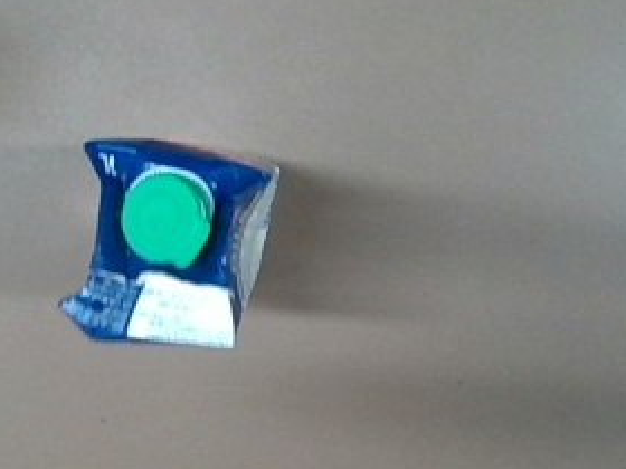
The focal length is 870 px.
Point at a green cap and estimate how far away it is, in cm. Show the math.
Location: (166, 217)
Edge pixels: (156, 261), (177, 172)
Size in pixels = sqrt((177 - 156)**2 + (261 - 172)**2) = 91 px
Physical size ~ 3.2 cm
Distance from the camera = focal length * physical size / size in pixels = 870 * 3.2 / 91 = 30.6 cm
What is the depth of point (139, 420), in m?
0.54
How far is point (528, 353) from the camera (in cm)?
51.0
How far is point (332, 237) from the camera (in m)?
0.50
